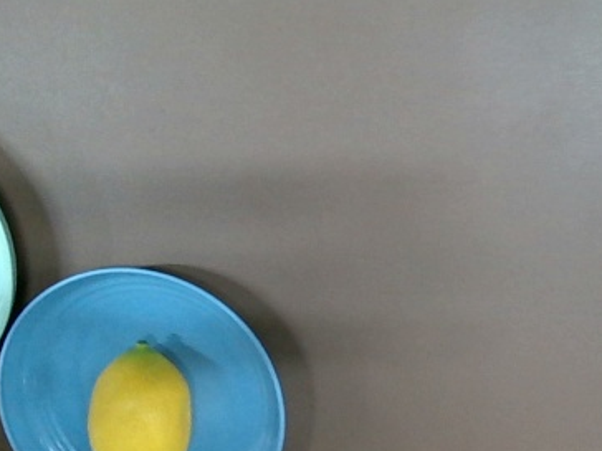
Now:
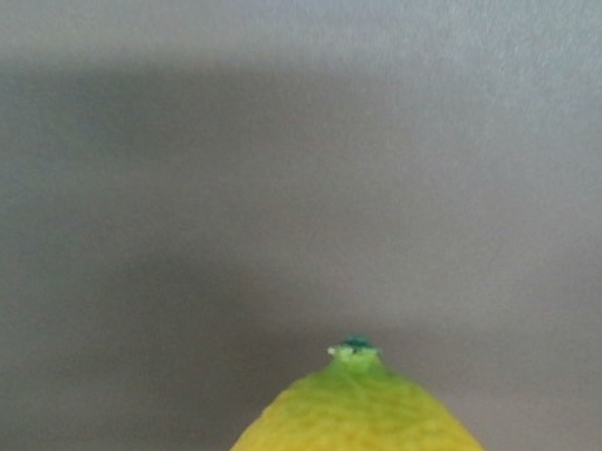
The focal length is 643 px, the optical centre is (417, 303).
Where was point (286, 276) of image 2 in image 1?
[600, 254]
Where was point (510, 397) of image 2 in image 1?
out of view
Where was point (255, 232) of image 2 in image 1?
[585, 226]
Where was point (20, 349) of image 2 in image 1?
[437, 296]
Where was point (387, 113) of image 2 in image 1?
out of view
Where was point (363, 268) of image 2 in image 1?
out of view
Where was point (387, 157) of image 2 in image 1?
out of view
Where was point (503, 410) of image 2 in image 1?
out of view
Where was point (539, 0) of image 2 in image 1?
out of view
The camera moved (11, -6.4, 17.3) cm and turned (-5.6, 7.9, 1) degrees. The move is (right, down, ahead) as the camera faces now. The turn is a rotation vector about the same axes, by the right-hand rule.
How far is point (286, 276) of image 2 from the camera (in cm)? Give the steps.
In image 1: (600, 254)
Lens distortion: small
With the camera's turn undone = (600, 254) rotated by (5.6, -7.9, -1) degrees = (507, 190)
Parallax in x = 507 − 286 = 221 px
Pixels from centre = 507 − 417 = 90 px
Depth = (focal length × move right − pixels from centre × move ahead) / parallax = (643 × 11 − 90 × 17.3) / 221 = (7073 − 1557) / 221 = 5516 / 221 = 25.0 cm
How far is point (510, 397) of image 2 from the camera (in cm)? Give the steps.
In image 1: out of view, so can't triangulate
Depth by eye ≈ 27.4 cm
